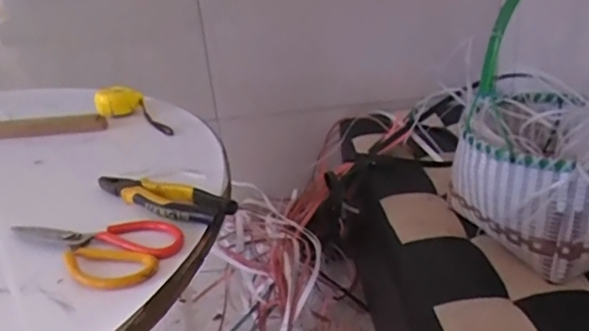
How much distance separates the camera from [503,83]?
45.01 inches

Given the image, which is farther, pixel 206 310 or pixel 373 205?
pixel 206 310

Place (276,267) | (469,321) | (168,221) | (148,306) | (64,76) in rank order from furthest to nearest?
(64,76)
(276,267)
(469,321)
(168,221)
(148,306)

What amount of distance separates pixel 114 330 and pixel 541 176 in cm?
60.4

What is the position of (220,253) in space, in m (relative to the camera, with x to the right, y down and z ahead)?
(-0.166, 0.197, 1.223)

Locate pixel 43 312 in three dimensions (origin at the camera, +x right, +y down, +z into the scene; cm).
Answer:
(-21.5, 12.6, 47.0)

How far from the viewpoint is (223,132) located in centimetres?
162.9

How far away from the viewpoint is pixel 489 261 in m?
0.891

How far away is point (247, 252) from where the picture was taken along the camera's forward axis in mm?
1362

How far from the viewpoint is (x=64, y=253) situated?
21.08 inches

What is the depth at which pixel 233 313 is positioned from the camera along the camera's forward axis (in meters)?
1.331

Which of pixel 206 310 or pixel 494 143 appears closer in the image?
pixel 494 143

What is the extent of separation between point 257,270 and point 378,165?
1.144 ft

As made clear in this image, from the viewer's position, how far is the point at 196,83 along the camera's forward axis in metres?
1.968

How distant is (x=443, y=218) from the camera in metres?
1.009

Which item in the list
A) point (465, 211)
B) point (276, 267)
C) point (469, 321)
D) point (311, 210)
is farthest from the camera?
point (311, 210)

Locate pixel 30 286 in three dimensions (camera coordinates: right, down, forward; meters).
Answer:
(-0.244, 0.112, 0.507)

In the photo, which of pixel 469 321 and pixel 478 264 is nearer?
pixel 469 321

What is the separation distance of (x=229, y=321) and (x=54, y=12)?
1358 millimetres

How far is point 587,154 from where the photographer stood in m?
0.733

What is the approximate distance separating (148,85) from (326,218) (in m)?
1.063

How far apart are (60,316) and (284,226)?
77.0 cm

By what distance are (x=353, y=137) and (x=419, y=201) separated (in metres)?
0.408
